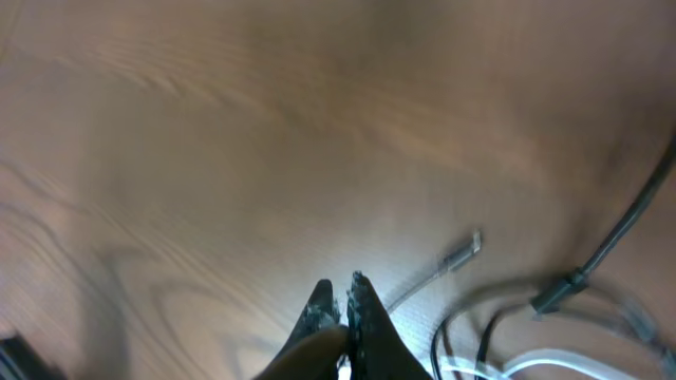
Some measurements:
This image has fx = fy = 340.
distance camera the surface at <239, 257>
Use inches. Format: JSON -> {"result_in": 12.9}
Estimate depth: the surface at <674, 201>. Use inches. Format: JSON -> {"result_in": 7.8}
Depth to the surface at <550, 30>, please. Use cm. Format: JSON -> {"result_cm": 23.8}
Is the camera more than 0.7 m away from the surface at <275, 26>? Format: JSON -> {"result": false}
